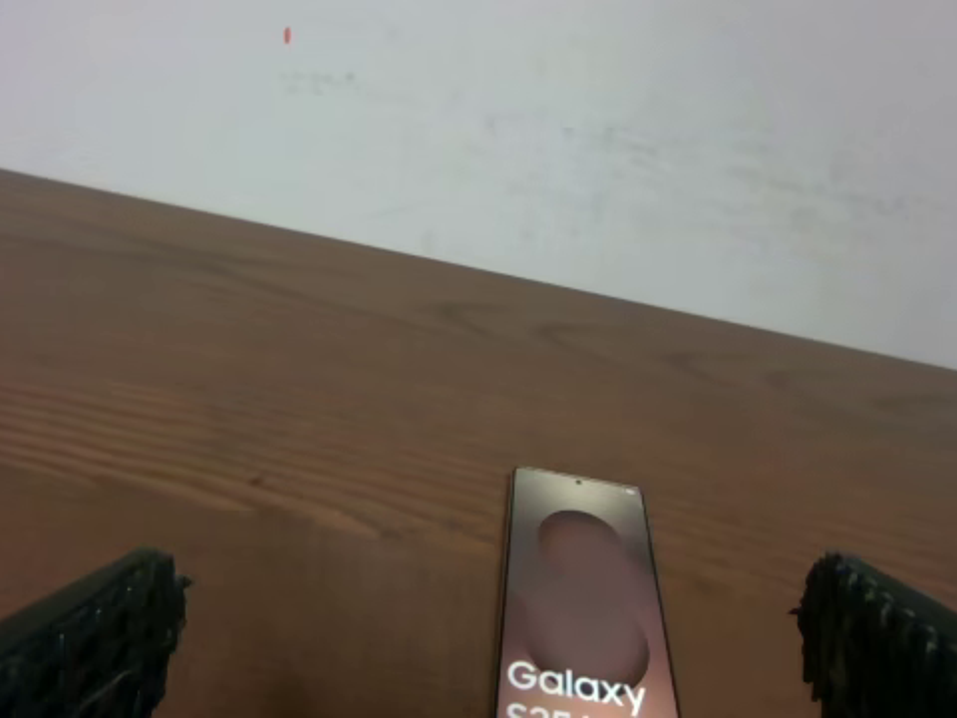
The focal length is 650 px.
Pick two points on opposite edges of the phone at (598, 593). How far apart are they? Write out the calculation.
Actual size ≈ 7.4 cm
Edge pixels: (503, 593), (658, 593)
Apparent size = 658 − 503 = 155 px
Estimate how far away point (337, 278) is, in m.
0.535
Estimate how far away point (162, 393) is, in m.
0.368
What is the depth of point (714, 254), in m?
0.603
